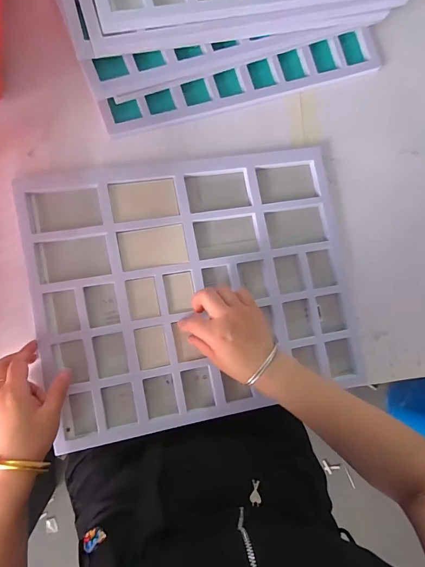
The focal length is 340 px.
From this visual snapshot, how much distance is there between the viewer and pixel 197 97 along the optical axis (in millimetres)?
507

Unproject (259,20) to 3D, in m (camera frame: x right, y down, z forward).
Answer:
(0.058, -0.332, 0.465)

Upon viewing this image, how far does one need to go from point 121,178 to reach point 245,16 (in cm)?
25.1

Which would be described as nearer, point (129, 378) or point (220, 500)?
point (220, 500)

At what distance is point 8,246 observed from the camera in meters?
0.431

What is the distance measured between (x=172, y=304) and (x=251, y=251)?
13.6 centimetres

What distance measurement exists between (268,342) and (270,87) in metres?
0.370

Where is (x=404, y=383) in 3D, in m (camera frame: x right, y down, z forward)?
(0.667, 0.353, 1.220)

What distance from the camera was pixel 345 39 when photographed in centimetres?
57.0

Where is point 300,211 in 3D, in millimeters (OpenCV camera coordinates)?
(126, -102, 514)

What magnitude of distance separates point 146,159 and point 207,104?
120 millimetres

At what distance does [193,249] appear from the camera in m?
0.471

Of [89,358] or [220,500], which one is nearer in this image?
[220,500]

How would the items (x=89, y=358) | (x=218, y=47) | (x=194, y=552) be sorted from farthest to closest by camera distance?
(x=218, y=47), (x=89, y=358), (x=194, y=552)

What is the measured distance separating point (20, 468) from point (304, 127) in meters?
0.578

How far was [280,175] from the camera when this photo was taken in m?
0.527

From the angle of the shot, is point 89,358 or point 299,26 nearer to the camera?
point 89,358

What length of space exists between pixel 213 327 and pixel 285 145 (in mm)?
307

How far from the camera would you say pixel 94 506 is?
16.96 inches

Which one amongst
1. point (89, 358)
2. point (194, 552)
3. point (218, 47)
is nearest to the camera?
point (194, 552)

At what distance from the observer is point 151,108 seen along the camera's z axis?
1.588 ft

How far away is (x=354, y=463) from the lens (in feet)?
1.220

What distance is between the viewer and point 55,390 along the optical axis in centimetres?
37.5
